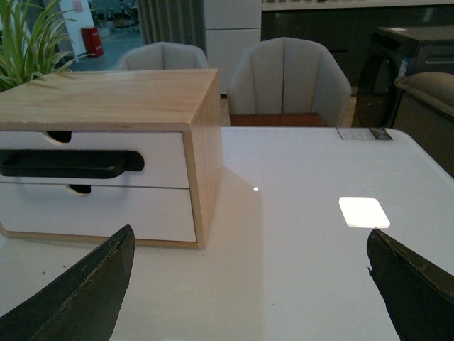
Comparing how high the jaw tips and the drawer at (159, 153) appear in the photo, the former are lower.
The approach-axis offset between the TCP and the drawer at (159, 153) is 24 cm.
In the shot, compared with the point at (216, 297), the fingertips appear higher.
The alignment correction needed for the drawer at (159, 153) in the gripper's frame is 9 cm left and 8 cm down.
